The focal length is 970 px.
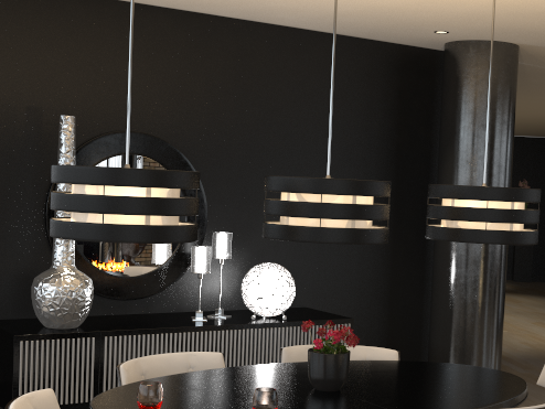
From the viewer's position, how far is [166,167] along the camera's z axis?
251 inches

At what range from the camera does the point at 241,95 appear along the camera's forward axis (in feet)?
21.8

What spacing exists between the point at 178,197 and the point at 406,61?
13.8ft

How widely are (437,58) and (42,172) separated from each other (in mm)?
3197

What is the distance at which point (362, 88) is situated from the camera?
23.5 feet

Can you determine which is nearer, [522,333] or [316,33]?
[316,33]

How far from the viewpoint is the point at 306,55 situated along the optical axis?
6901 millimetres

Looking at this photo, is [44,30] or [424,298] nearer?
[44,30]

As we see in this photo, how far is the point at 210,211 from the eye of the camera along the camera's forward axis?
6569 millimetres

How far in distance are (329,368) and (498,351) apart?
3.32 meters

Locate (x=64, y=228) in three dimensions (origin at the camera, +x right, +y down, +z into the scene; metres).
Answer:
(-0.73, 0.09, 3.49)

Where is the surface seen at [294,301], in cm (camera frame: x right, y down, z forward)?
(15, 69, 693)

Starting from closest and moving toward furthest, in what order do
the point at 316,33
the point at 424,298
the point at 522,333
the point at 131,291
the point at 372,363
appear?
1. the point at 372,363
2. the point at 131,291
3. the point at 316,33
4. the point at 424,298
5. the point at 522,333

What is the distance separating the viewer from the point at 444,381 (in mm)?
4407

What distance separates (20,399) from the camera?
12.1 ft

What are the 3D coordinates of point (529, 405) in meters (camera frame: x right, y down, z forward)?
(2.01, 1.57, 7.44)

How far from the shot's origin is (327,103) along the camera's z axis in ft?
23.0

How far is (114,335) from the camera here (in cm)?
562

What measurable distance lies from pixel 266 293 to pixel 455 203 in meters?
2.00

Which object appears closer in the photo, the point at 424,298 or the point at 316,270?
the point at 316,270

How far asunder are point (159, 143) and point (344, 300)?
1.86 m

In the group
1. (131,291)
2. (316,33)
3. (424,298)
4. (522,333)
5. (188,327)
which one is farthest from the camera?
(522,333)

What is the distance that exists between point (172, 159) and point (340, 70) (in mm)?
1480
